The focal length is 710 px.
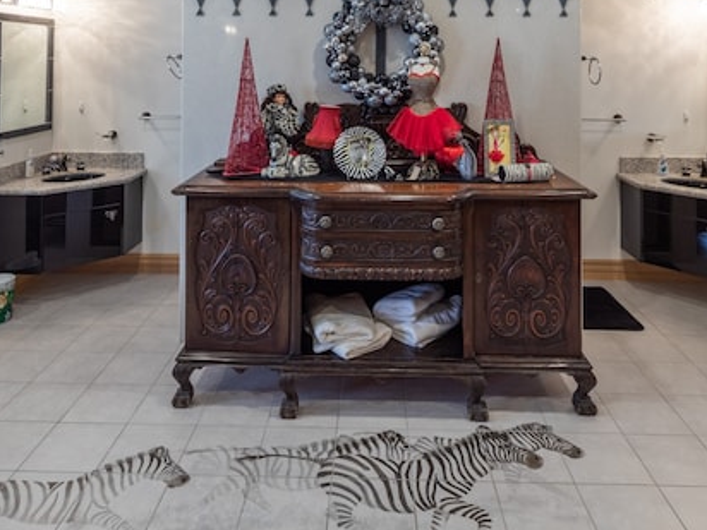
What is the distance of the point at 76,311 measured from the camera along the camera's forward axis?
4907 mm

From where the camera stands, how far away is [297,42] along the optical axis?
383 cm

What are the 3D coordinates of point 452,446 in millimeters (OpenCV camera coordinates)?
(412, 753, 2980)

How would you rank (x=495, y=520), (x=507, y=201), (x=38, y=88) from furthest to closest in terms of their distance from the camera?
(x=38, y=88)
(x=507, y=201)
(x=495, y=520)

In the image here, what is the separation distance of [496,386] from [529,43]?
72.4 inches

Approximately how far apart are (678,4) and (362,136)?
316 cm

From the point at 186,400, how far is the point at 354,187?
1269 millimetres

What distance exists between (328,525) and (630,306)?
3.27 metres

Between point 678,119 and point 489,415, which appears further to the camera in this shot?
point 678,119

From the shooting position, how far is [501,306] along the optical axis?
125 inches

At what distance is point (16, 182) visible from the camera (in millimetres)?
4952

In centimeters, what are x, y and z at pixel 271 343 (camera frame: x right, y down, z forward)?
(-37, 36, 331)

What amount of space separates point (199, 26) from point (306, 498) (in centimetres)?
257

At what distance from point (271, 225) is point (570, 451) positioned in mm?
1604

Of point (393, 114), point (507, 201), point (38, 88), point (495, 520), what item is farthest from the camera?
point (38, 88)

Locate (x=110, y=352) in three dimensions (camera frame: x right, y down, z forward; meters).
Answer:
(-1.38, 0.49, 4.13)

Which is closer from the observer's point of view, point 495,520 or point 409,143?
point 495,520

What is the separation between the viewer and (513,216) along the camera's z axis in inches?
123

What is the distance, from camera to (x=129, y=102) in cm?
552

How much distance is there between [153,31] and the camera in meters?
5.43

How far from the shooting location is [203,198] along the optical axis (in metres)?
3.22

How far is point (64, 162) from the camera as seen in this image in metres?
5.37
